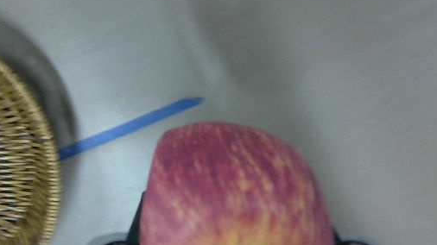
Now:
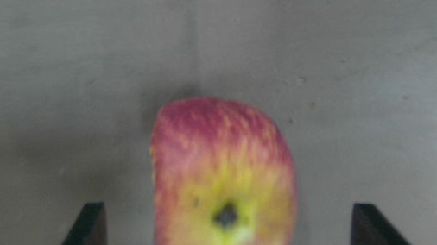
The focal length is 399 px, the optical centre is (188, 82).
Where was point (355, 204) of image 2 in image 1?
on the gripper
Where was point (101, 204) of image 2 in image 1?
on the gripper
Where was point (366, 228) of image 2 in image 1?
on the gripper
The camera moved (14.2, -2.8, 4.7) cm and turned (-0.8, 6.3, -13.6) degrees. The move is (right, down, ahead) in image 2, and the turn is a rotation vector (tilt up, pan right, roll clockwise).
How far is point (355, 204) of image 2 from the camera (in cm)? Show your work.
Same point in image 1: it moves with the camera, so can't triangulate
Depth: about 14.2 cm
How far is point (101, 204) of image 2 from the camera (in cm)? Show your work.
Same point in image 1: it moves with the camera, so can't triangulate
Depth: about 14.4 cm
